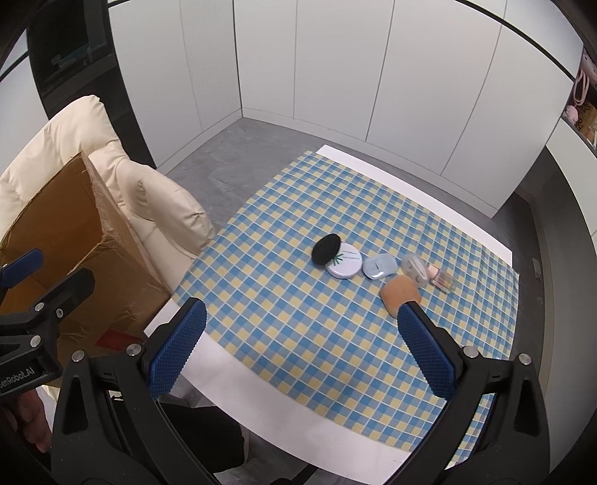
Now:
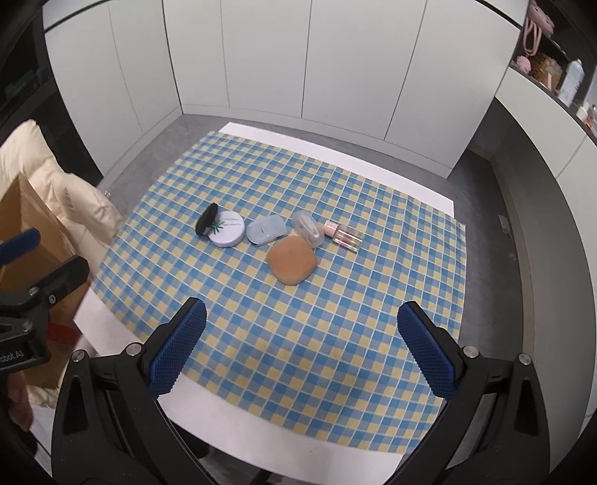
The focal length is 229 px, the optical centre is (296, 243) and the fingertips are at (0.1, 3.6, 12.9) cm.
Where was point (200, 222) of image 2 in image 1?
[317, 251]
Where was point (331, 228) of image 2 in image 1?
[433, 272]
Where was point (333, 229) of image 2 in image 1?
[435, 273]
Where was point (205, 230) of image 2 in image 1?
[329, 262]
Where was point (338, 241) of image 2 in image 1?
[435, 282]
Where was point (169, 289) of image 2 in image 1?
[281, 314]
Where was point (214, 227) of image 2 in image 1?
[334, 258]
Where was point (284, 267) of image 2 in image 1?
[397, 304]
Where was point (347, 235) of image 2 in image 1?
[440, 278]
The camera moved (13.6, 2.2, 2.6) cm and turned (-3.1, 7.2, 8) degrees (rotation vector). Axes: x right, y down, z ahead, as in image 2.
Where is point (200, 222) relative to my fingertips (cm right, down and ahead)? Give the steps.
In image 1: (317, 251)
Lens distortion: too large to triangulate
Depth: about 31.3 cm
Right of the camera: about -14.1 cm
Down from the camera: about -3.0 cm
Offset = (right, down, depth) - fingertips = (-14.1, -3.0, 31.3) - (0.1, 3.6, 12.9) = (-14.2, -6.6, 18.4) cm
Would the fingertips close on that exact spot? no
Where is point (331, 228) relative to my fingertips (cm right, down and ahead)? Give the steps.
In image 1: (433, 272)
Lens distortion: too large to triangulate
Depth: about 33.4 cm
Right of the camera = (x - centre x) * depth / focal length = (331 - 296) * 33.4 / 229 = 5.1 cm
Down from the camera = (y - centre y) * depth / focal length = (228 - 243) * 33.4 / 229 = -2.2 cm
Offset = (right, down, depth) - fingertips = (5.1, -2.2, 33.4) - (0.1, 3.6, 12.9) = (5.0, -5.8, 20.5) cm
Would the fingertips close on that exact spot? no
